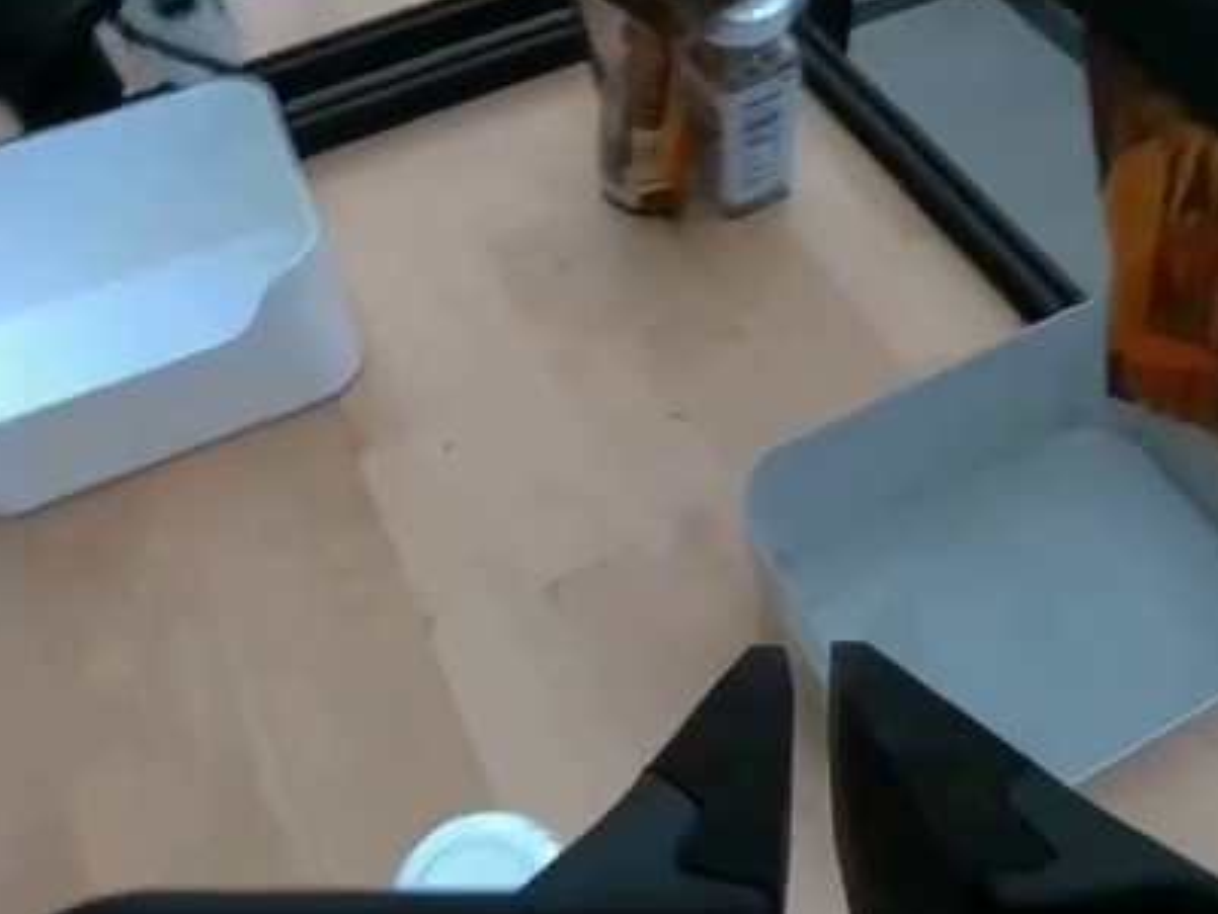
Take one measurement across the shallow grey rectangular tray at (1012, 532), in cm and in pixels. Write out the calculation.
True span ≈ 15.2 cm
Edge pixels: (988, 350), (1190, 714)
Span in the image = √((1190 − 988)² + (714 − 350)²) = 416 px
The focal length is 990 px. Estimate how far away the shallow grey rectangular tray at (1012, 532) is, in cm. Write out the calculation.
Distance from the camera = focal length × true span / span in the image = 990 × 15.2 / 416 = 36.2 cm
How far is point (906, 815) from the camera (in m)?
0.072
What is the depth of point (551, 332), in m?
0.466
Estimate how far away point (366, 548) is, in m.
0.408
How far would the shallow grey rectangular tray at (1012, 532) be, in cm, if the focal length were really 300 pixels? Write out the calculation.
Distance from the camera = focal length × true span / span in the image = 300 × 15.2 / 416 = 11.0 cm
